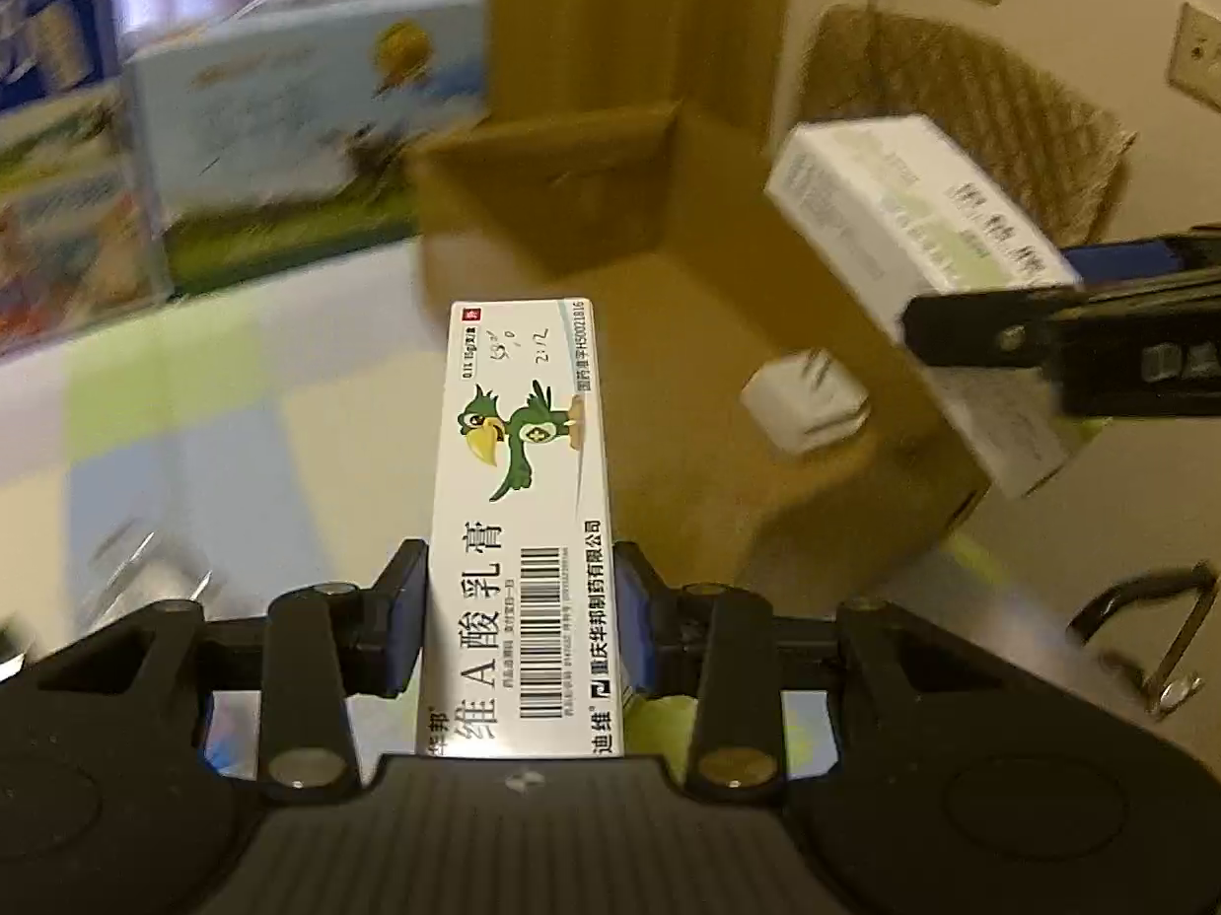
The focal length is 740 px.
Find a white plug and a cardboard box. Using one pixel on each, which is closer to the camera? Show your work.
White plug: at (805, 399), depth ≈ 40.7 cm
Cardboard box: at (520, 675), depth ≈ 12.8 cm
Compare the depths: 12.8 < 40.7
Answer: cardboard box
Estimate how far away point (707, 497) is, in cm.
24.3
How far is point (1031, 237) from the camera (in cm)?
18.8
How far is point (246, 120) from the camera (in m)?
0.47
